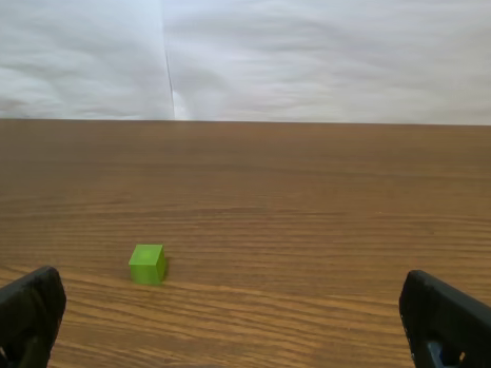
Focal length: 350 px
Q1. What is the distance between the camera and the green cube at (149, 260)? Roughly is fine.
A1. Roughly 32 centimetres.

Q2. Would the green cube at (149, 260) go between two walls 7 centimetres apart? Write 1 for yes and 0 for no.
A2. 1

